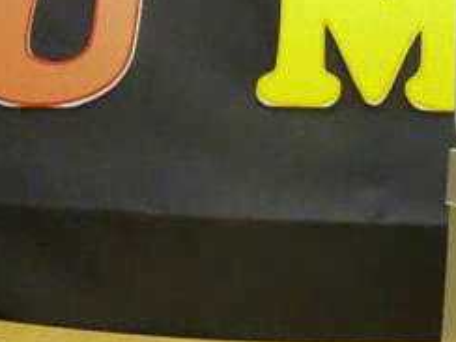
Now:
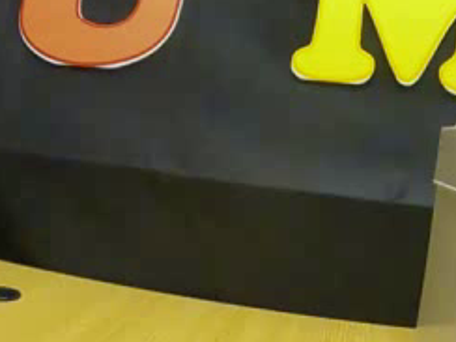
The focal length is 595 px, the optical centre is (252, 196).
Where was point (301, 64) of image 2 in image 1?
[266, 90]
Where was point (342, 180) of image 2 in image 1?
[319, 205]
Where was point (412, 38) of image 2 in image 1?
[375, 56]
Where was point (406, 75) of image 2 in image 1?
[373, 95]
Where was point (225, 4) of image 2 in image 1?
[181, 33]
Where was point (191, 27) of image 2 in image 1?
[149, 58]
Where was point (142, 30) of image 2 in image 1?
[98, 65]
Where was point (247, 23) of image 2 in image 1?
[207, 51]
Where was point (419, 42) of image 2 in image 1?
[383, 60]
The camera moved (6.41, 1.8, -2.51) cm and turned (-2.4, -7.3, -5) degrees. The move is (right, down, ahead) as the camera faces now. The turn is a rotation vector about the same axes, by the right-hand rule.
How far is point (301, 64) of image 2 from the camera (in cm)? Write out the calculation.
Match in image 1: (266, 90)
Lens distortion: too large to triangulate
Depth ≈ 77.1 cm
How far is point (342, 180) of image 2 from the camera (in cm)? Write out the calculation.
Match in image 1: (319, 205)
Lens distortion: small
With the camera's turn undone = (319, 205) rotated by (2.4, 7.3, 5) degrees = (397, 189)
Shift in x = 397 - 342 = 55 px
Pixels from centre = 397 - 252 = 145 px
Depth = (focal length · move right - pixels from centre · move ahead) / shift = (595 · 6.41 - 145 · (-2.51)) / 55 = (3813.95 - (-363.95)) / 55 = 4177.9 / 55 = 76.0 cm
